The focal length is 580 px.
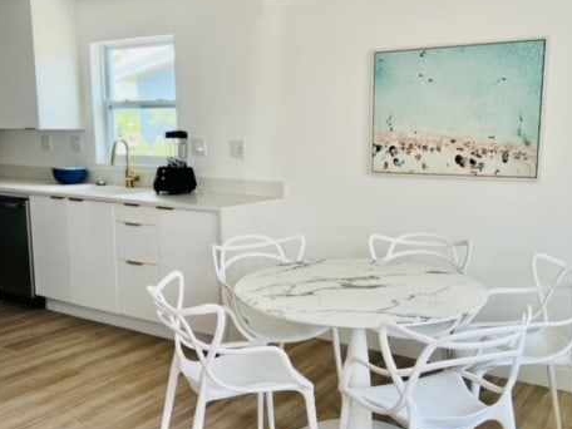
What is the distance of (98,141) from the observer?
4.51m

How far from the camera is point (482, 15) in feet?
9.22

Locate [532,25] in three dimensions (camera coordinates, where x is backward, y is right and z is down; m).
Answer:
(-2.68, 1.16, -0.89)

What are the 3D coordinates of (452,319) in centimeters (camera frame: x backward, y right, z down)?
(-177, 52, 33)

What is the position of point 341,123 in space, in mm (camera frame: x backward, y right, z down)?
(-3303, 319, -517)

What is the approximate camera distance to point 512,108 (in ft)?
9.03

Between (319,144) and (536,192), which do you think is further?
(319,144)

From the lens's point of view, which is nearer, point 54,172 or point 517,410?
point 517,410

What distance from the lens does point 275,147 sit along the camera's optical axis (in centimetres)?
358

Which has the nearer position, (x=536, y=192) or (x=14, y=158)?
(x=536, y=192)

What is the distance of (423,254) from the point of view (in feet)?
9.28

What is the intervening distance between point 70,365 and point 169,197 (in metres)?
1.11

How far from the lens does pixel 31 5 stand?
417cm

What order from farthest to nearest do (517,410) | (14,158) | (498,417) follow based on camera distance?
(14,158) > (517,410) > (498,417)

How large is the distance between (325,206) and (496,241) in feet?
3.30

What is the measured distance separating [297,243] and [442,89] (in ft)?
4.06

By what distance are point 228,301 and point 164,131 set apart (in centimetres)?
185

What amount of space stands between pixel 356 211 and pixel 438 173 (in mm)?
535

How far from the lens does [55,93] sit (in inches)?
172

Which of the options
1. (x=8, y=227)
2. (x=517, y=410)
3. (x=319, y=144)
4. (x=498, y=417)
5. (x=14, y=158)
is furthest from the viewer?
(x=14, y=158)

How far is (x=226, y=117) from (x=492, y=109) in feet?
5.55

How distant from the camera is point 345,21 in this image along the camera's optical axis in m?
3.23

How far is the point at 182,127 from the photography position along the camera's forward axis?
399 centimetres
